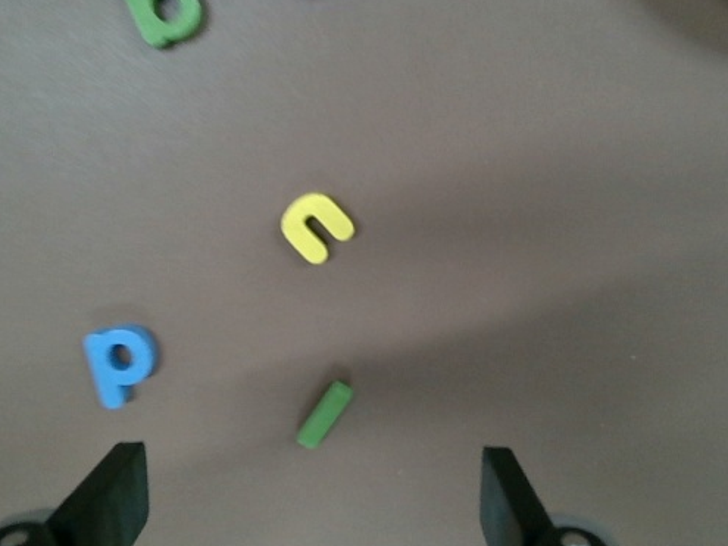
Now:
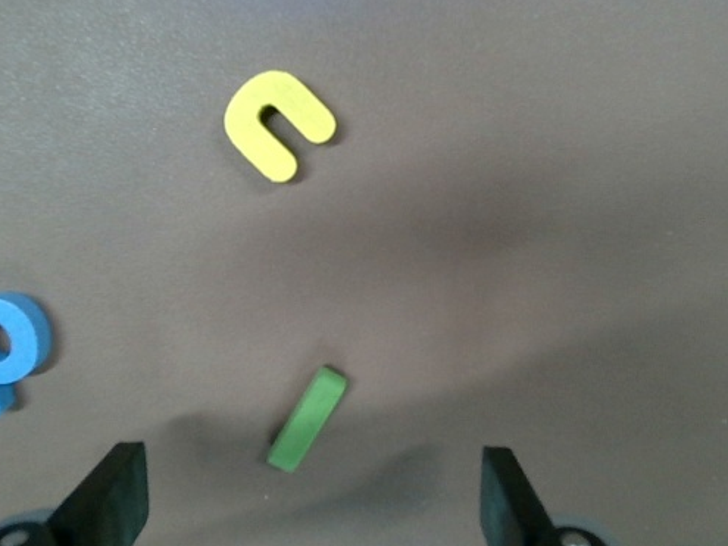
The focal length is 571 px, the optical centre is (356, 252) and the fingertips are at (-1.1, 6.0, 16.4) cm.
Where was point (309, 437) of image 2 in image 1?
[325, 427]
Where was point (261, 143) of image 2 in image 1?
[304, 238]
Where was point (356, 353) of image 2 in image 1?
[359, 372]
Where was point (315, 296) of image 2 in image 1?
[334, 334]
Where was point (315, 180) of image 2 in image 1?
[338, 260]
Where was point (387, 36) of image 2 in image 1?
[389, 171]
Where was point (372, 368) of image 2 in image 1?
[370, 382]
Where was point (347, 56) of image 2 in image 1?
[363, 183]
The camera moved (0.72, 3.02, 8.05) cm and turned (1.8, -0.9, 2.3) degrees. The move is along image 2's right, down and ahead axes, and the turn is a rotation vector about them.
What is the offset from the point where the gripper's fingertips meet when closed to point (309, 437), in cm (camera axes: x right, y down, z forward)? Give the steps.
Same point in image 1: (325, 427)
Lens distortion: small
Corrected for the turn = (325, 427) rotated by (-1.8, 0.9, -2.3) degrees = (341, 448)
Shift in x = 341 - 309 = 32 px
Pixels from centre = 341 - 356 = -15 px
Depth = (focal length × move right - pixels from centre × move ahead) / shift = (571 × 0.72 - (-15) × 8.05) / 32 = (411.12 - (-120.75)) / 32 = 531.87 / 32 = 16.6 cm
Right of the camera = (x - centre x) × depth / focal length = (309 - 356) × 16.6 / 571 = -1.4 cm
Down from the camera = (y - centre y) × depth / focal length = (437 - 252) × 16.6 / 571 = 5.4 cm
From the fingertips = (right, down, depth) - fingertips = (-1.4, 5.4, 16.6) - (-1.1, 6.0, 16.4) = (-0.3, -0.6, 0.2) cm
Would the fingertips close on that exact spot? yes
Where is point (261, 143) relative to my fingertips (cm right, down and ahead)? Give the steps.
Same point in image 1: (304, 238)
Lens distortion: small
Corrected for the turn = (304, 238) rotated by (-1.8, 0.9, -2.3) degrees = (313, 258)
Shift in y = 258 - 143 = 115 px
Pixels from centre = 258 - 252 = 6 px
Depth = (focal length × move down - pixels from centre × move ahead) / shift = (571 × 3.02 - 6 × 8.05) / 115 = (1724.42 - 48.3) / 115 = 1676.12 / 115 = 14.6 cm
Right of the camera = (x - centre x) × depth / focal length = (261 - 356) × 14.6 / 571 = -2.4 cm
Down from the camera = (y - centre y) × depth / focal length = (143 - 252) × 14.6 / 571 = -2.8 cm
From the fingertips = (right, down, depth) - fingertips = (-2.4, -2.8, 14.6) - (-1.1, 6.0, 16.4) = (-1.3, -8.8, -1.8) cm
Would the fingertips close on that exact spot? no
